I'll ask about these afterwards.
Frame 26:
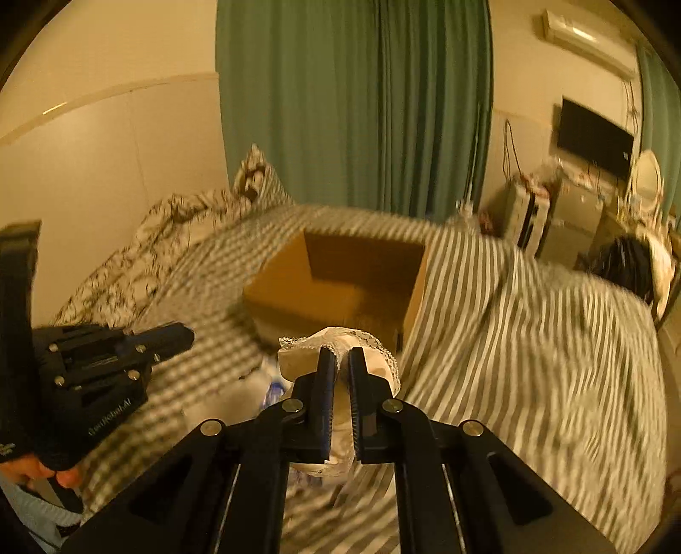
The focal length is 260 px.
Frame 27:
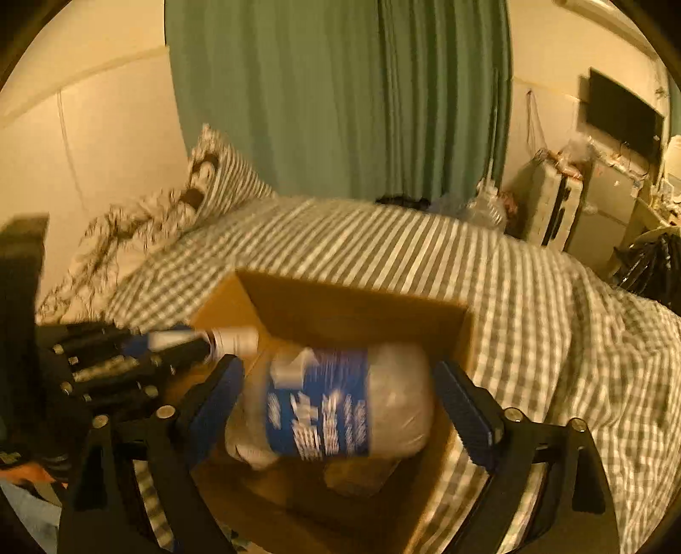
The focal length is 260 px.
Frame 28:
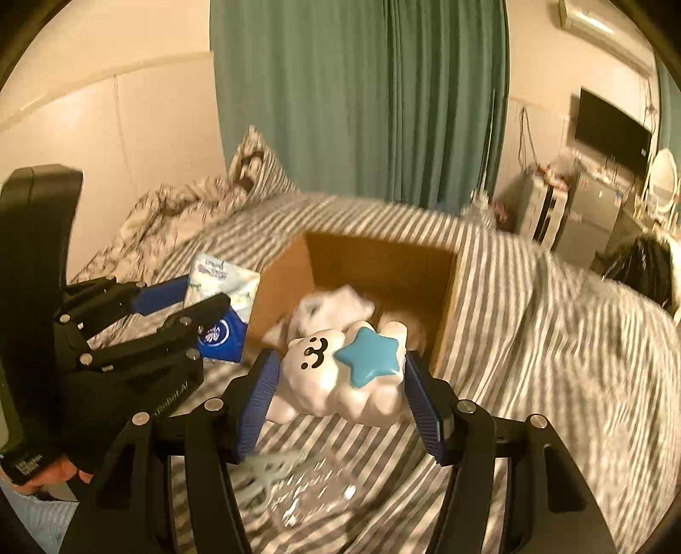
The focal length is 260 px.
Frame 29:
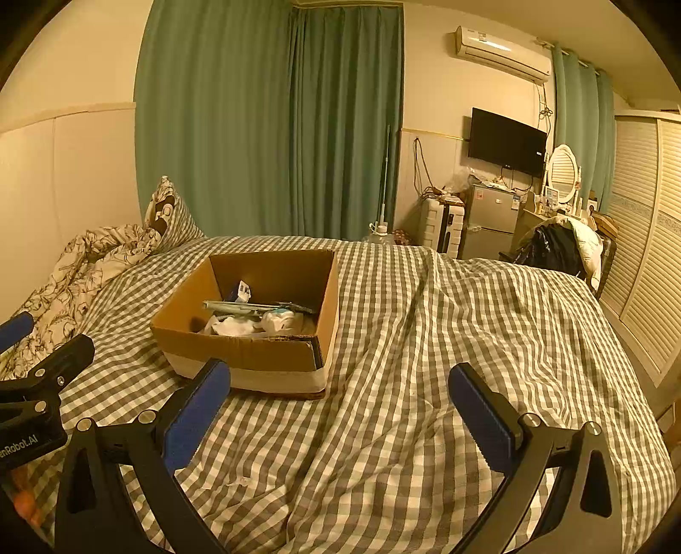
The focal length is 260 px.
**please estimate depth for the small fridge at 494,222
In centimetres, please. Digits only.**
164.0

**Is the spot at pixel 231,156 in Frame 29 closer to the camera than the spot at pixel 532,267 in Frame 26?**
No.

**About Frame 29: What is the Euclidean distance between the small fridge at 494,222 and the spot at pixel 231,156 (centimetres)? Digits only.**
178.7

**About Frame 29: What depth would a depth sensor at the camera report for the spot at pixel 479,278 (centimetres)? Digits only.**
43.6

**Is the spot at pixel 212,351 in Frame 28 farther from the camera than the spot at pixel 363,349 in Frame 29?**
No.

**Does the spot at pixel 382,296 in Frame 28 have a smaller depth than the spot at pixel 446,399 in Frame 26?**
No.

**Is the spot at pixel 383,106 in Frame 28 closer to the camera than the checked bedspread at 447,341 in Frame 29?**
No.

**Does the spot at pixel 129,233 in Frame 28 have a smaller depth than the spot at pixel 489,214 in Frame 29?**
Yes.

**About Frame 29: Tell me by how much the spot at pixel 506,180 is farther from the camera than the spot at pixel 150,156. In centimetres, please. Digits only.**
107.5

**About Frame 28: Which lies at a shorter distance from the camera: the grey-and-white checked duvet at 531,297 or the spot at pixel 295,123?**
grey-and-white checked duvet at 531,297

